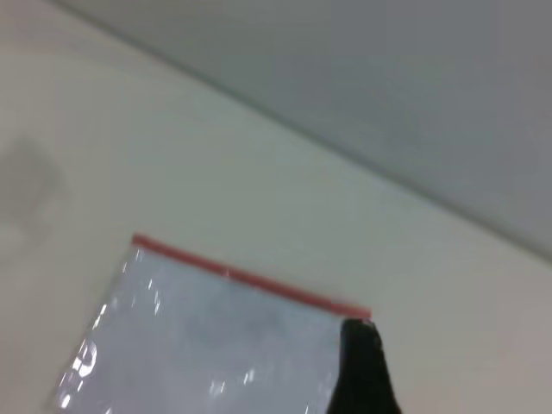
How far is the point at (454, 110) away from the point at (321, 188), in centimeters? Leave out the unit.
21.9
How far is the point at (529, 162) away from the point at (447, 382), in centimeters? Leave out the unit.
26.6
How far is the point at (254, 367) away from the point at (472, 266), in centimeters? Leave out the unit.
30.5
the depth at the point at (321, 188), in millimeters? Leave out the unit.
738
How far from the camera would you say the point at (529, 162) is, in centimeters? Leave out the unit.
59.1
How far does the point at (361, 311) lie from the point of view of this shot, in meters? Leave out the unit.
0.650
